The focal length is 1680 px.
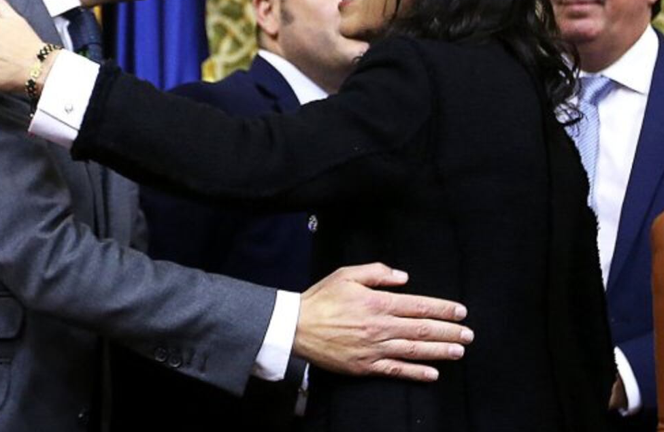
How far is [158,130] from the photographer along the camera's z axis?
1894 mm

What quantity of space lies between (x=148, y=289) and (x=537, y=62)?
568mm

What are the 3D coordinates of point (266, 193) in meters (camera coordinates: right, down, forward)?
(-0.07, -0.03, 1.90)

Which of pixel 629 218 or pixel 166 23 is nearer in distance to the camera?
pixel 629 218

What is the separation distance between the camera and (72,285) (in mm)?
2122

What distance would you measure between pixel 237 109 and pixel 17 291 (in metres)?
0.79

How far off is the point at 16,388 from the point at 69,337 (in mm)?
119

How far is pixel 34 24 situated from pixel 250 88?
0.67m

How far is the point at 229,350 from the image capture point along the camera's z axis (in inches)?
84.0

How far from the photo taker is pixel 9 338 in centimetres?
222

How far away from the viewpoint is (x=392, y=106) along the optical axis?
190 cm

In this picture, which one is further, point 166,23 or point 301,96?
point 166,23

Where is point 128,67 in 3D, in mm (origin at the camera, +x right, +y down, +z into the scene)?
(-474, -346, 3887)

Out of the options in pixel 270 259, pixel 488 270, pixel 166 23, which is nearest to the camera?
pixel 488 270

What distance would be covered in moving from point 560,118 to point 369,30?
0.64 m

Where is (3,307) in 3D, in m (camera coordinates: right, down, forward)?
(-0.44, 0.12, 2.22)

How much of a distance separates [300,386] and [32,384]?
1.17 ft

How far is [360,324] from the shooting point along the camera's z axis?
189 centimetres

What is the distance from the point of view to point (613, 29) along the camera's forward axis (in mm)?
2897

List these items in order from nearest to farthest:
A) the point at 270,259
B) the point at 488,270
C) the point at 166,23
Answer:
the point at 488,270
the point at 270,259
the point at 166,23

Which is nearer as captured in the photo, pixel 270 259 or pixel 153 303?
pixel 153 303

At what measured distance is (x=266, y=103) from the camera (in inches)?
114

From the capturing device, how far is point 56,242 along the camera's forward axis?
2.13 meters
